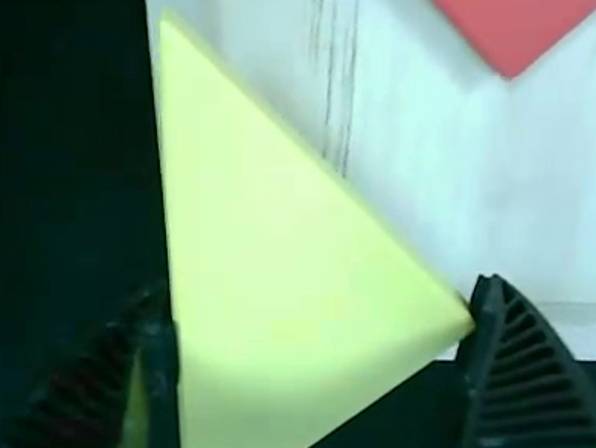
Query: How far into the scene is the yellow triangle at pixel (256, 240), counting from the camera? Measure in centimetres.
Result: 11.2
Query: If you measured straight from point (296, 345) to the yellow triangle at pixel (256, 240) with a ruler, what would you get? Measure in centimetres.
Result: 2.1
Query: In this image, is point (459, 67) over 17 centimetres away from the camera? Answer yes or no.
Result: No.
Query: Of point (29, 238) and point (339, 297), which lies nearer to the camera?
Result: point (339, 297)
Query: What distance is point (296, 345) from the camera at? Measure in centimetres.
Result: 12.0
